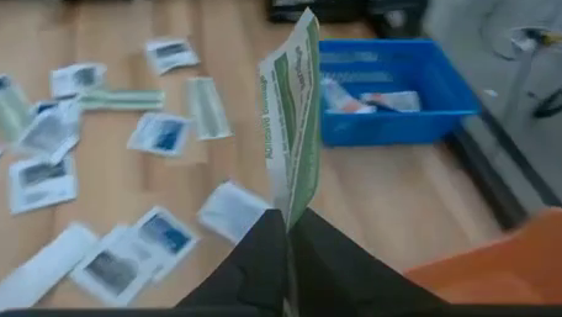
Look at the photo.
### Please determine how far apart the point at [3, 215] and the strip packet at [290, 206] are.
approx 311 mm

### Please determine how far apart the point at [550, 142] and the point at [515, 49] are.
approx 652 mm

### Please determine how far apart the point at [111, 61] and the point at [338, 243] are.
approx 436 mm

